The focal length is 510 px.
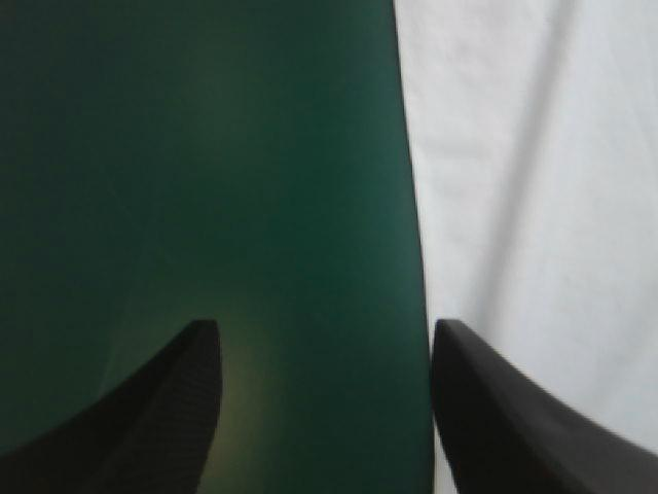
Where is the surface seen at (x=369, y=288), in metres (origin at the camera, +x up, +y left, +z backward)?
(-0.034, -0.023, -0.258)

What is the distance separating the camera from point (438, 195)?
0.870 ft

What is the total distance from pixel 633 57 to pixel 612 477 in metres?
0.265

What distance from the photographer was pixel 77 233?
258mm

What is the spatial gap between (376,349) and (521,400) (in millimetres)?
172

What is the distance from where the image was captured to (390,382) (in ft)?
0.806

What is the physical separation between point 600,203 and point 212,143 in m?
0.197

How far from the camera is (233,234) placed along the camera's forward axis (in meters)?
0.263

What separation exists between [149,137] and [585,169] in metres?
0.223

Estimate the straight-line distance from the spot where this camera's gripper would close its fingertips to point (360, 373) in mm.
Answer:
136

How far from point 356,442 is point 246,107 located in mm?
180

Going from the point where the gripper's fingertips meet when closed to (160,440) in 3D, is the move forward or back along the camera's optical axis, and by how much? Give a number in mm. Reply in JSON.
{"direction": "back", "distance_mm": 39}

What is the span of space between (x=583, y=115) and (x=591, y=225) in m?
0.059

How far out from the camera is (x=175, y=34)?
0.284 metres

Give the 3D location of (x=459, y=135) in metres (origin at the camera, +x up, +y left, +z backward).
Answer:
(0.046, -0.072, -0.272)

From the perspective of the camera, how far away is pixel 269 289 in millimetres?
258

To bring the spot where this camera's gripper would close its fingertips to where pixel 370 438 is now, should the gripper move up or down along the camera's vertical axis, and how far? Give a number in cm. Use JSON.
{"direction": "down", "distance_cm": 7.1}

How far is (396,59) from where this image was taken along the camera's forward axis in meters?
0.288

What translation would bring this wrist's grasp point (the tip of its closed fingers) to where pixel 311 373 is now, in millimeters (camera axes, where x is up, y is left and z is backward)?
(-42, 8, -129)

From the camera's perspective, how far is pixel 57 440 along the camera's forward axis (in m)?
0.071

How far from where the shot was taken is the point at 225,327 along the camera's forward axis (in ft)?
0.829

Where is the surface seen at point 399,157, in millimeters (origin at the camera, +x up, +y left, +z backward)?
(34, -40, -274)
